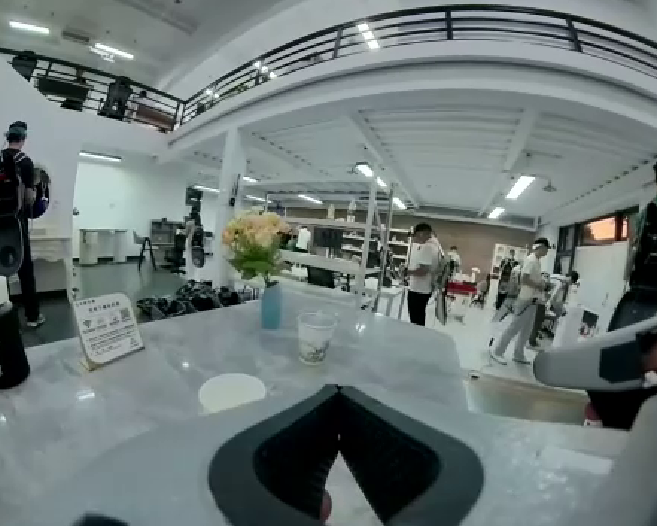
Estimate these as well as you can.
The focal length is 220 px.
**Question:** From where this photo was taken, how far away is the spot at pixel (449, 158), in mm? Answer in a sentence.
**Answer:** The spot at pixel (449, 158) is at a depth of 3225 mm.

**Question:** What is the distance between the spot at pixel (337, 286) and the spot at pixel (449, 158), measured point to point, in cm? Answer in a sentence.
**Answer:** The actual distance between the spot at pixel (337, 286) and the spot at pixel (449, 158) is close to 275.9 cm.

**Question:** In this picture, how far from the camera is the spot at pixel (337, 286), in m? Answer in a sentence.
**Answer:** Looking through the camera, the spot at pixel (337, 286) is about 3.197 m away.

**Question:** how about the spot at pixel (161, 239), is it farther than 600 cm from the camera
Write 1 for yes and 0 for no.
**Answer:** 0

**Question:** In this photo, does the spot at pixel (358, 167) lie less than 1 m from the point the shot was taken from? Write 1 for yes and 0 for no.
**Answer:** 0

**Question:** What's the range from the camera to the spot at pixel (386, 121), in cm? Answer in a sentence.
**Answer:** The z-distance from the camera to the spot at pixel (386, 121) is 267.7 cm.

